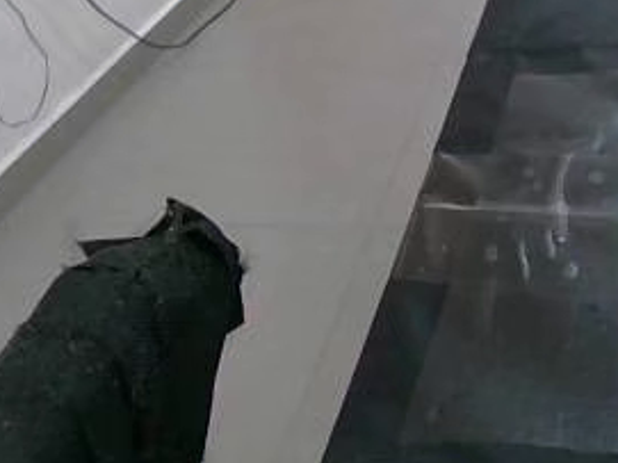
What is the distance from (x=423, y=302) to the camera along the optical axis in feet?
0.698

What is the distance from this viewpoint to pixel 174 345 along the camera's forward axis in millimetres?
88

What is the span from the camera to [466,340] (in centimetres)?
20.0

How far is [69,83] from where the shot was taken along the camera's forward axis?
183.6 cm

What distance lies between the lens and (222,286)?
0.103 metres

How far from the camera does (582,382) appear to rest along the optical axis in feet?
0.600

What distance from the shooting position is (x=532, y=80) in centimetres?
28.5

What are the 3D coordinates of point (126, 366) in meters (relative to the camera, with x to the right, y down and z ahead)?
(-0.014, 0.011, 0.079)

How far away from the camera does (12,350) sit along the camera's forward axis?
3.11 inches

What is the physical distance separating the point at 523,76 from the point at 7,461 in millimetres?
247

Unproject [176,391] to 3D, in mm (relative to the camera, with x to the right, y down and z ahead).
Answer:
(-12, 14, 88)

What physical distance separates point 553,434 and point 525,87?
0.452 ft

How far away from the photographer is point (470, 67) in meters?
0.301

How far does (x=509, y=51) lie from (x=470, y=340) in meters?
0.139

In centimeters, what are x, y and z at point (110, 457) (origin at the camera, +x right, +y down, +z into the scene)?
(-1.5, 1.7, 7.6)
